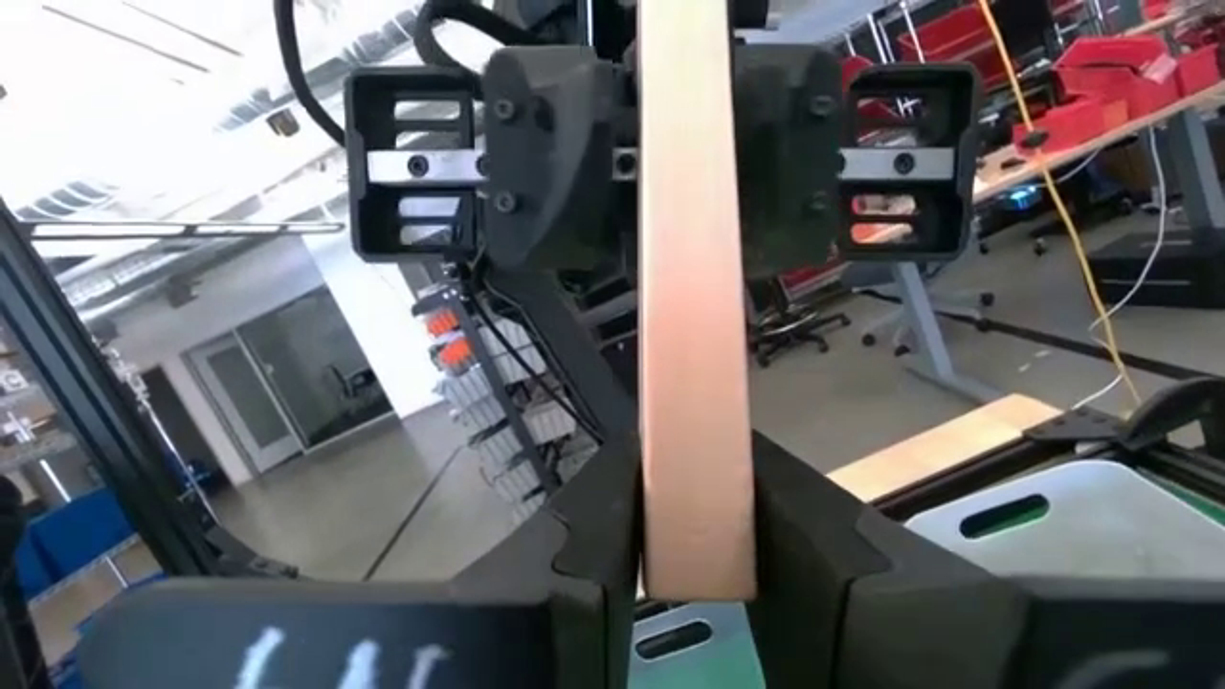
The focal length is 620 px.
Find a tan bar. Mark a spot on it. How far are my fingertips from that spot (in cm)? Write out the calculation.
Where the fingertips would meet: pixel (675, 454), depth ~ 10.9 cm
Tan bar: pixel (699, 565), depth ~ 8.1 cm
Ahead = object depth - fingertip depth = 8.1 - 10.9 = -2.8 cm
Right of the fingertips ~ 0.1 cm
Down from the fingertips ~ 1.0 cm
Total distance = sqrt(ahead**2 + right**2 + down**2) = sqrt((-2.8)**2 + 0.1**2 + 1.0**2) = 3.0 cm
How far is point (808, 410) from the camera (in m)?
2.834
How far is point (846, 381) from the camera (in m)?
2.935
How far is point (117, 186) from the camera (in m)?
3.710
